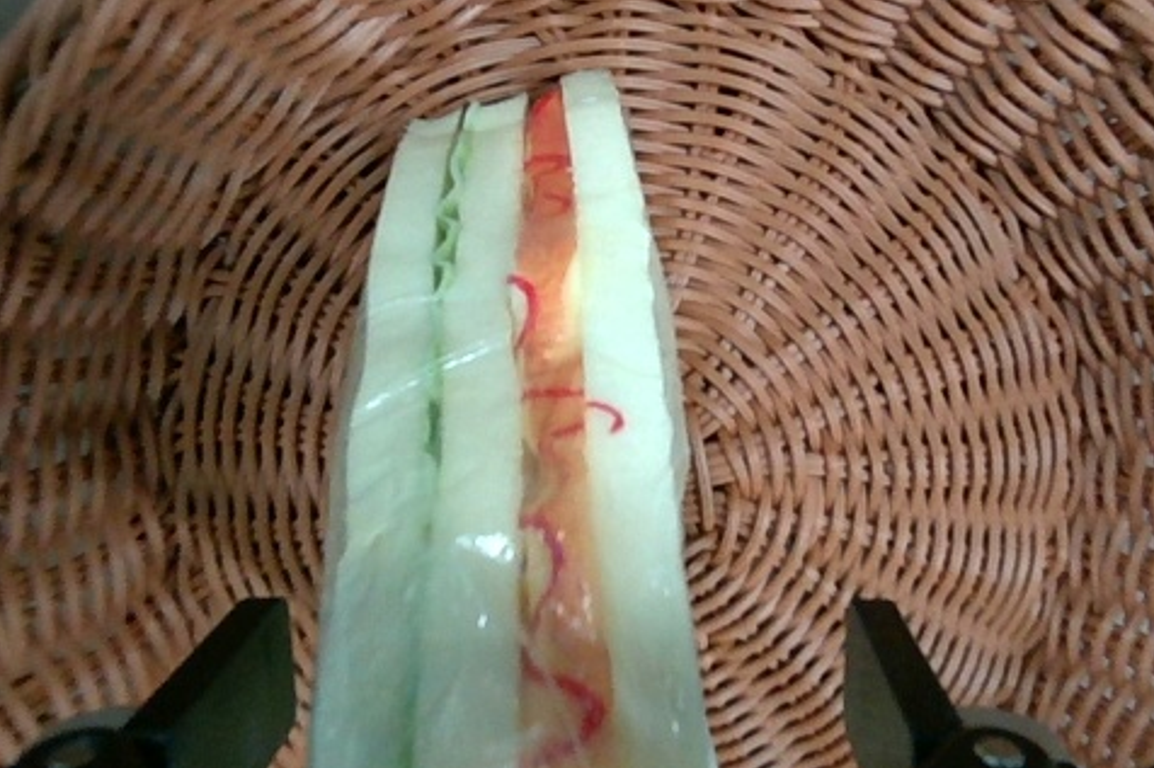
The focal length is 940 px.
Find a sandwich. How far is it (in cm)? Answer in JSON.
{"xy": [522, 541], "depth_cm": 12.7}
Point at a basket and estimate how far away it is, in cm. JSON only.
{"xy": [980, 204], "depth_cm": 22.2}
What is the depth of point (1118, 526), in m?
0.220
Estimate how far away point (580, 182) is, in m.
0.174
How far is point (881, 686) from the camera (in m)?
0.125
